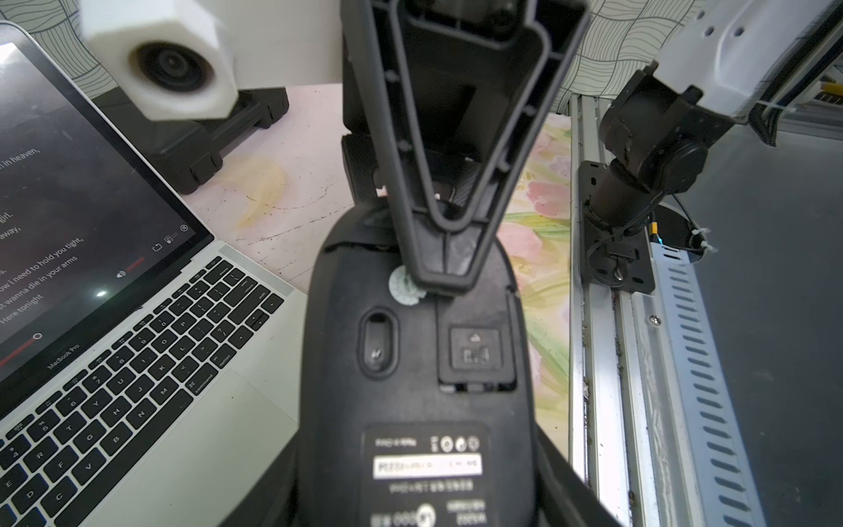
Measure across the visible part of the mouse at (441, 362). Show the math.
Real size ≈ 5.5 cm
Opposite edges: (302, 362), (528, 362)
Size in pixels = 528 − 302 = 226 px
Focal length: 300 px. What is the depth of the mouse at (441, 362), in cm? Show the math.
Distance from the camera = focal length × real size ÷ size in pixels = 300 × 5.5 ÷ 226 = 7.3 cm
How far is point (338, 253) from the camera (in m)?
0.077
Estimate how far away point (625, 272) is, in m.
0.312
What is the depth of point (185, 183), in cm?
37.4
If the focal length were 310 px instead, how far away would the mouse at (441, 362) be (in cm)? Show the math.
Distance from the camera = focal length × real size ÷ size in pixels = 310 × 5.5 ÷ 226 = 7.5 cm
